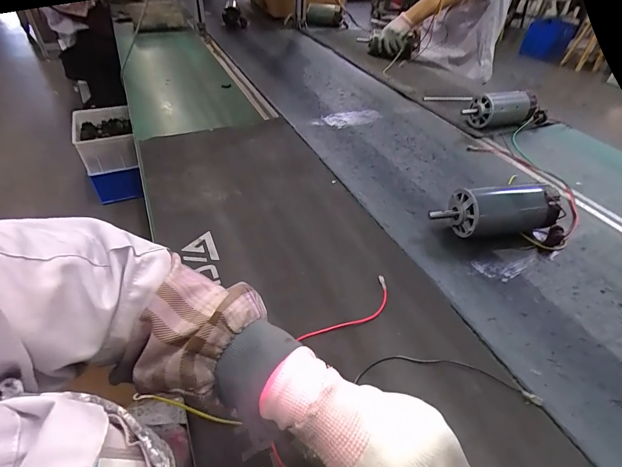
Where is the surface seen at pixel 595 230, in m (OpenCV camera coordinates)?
(0.518, -0.005, 0.628)

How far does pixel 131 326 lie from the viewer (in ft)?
0.789

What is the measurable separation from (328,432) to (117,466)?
0.112 meters

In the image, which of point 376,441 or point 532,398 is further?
point 532,398

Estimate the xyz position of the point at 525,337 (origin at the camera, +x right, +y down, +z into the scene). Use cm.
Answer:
(27.7, 13.4, 44.6)

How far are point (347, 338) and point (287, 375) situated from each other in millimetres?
214

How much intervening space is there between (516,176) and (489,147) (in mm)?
120

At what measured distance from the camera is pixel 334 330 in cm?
43.0

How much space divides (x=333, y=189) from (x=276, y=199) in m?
0.109

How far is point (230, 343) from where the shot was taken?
0.234m

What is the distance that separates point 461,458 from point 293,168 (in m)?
0.542

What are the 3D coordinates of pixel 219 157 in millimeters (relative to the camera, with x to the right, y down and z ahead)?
(-183, -152, 689)

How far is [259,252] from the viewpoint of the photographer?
1.899 feet

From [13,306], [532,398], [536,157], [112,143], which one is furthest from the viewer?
[112,143]

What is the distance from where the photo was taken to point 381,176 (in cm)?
72.0

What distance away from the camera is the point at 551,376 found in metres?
0.407

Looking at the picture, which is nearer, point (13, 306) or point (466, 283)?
point (13, 306)

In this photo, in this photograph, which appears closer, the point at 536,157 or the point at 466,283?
the point at 466,283

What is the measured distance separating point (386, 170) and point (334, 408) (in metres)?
0.604

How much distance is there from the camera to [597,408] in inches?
15.13

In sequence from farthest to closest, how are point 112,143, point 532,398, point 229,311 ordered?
point 112,143, point 532,398, point 229,311

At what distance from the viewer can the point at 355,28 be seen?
1.873 meters

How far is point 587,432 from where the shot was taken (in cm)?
36.2
